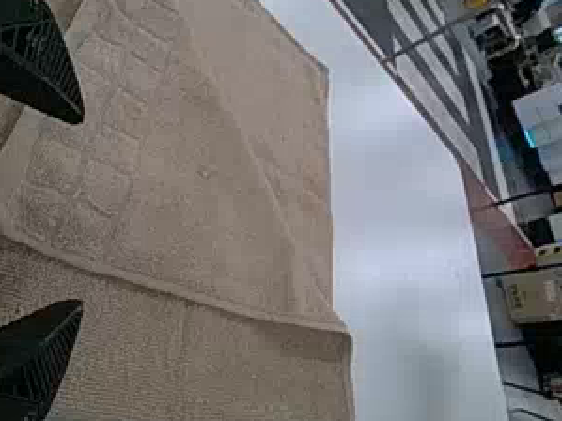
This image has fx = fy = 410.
The range from the camera to the point at (448, 181) is 83.9 centimeters.
The point at (89, 72) lies at a distance from the point at (555, 356) of about 521.4 centimeters.
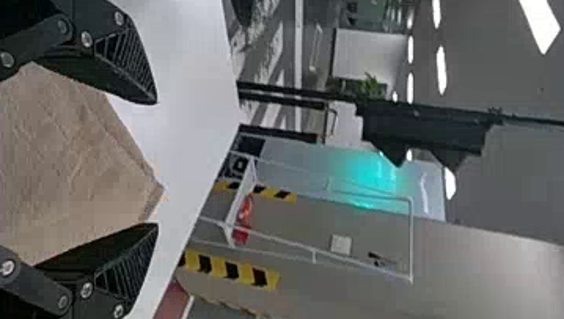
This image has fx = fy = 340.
The range from the camera to the point at (272, 200) is 254.7 centimeters.
The point at (541, 311) lies at a distance from the point at (401, 285) of about 79.5 centimeters.
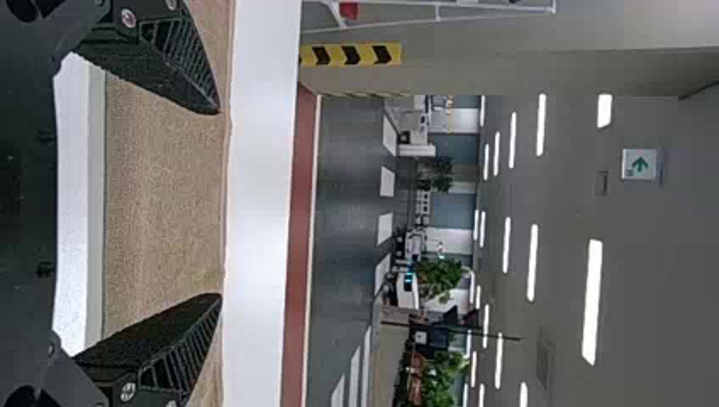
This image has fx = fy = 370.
The range from the camera to the point at (370, 212) is 600.0 centimeters.
The point at (597, 68) lies at a distance from the point at (679, 146) of about 98.5 centimeters.
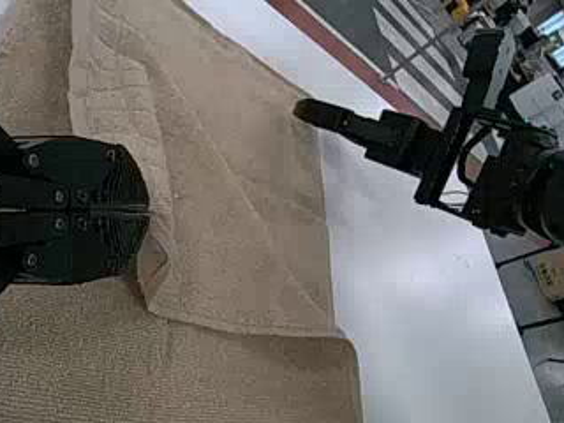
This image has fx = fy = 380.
The range from the camera to the point at (111, 37) is 31.8 centimeters.
The point at (159, 29) lies at a distance from the point at (497, 305) of about 69.5 centimeters.
